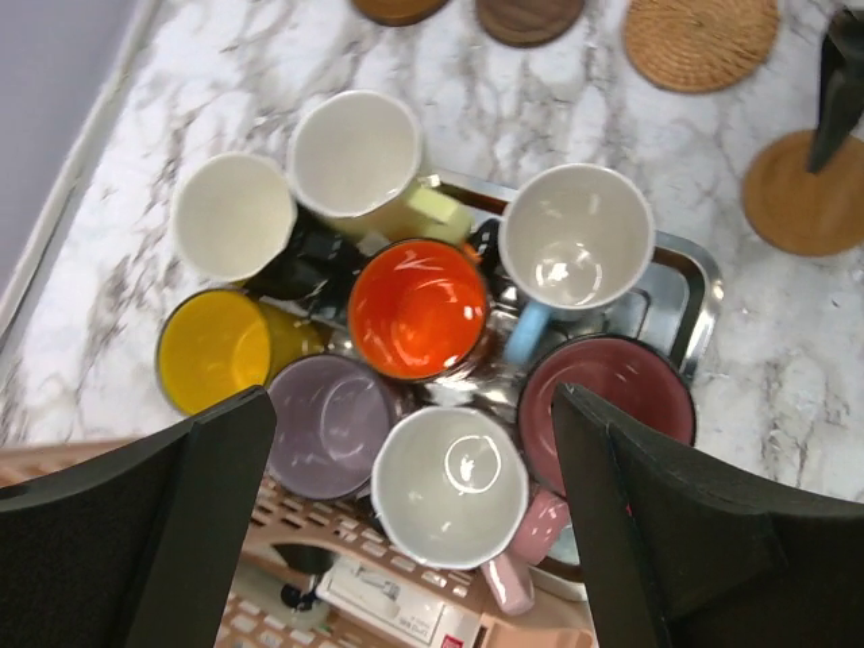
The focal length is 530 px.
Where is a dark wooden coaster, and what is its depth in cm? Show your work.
Position in the image: (520, 23)
Endpoints: (481, 23), (573, 23)
Span in pixels = 573 - 481 = 92 px
True span ≈ 7.2 cm
Distance from the camera = focal length · true span / span in pixels = 530 · 7.2 / 92 = 41.5 cm
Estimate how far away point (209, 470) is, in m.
0.108
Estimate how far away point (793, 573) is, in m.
0.052
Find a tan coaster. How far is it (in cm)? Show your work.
Position in the image: (689, 46)
Endpoints: (625, 46), (771, 46)
Span in pixels = 771 - 625 = 146 px
True span ≈ 10.1 cm
Distance from the camera = focal length · true span / span in pixels = 530 · 10.1 / 146 = 36.7 cm
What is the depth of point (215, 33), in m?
0.483
